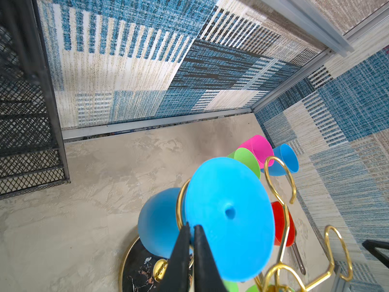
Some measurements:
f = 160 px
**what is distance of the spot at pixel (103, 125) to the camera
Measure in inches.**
Approximately 16.5 inches.

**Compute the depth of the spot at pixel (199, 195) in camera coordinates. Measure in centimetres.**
Approximately 11.1 centimetres.

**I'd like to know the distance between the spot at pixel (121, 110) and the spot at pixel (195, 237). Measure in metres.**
Approximately 0.395 metres.

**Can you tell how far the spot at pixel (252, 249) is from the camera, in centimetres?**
Approximately 11.1 centimetres.

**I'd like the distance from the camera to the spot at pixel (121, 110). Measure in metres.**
Approximately 0.407 metres.

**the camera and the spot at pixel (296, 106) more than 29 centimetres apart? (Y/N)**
Y.

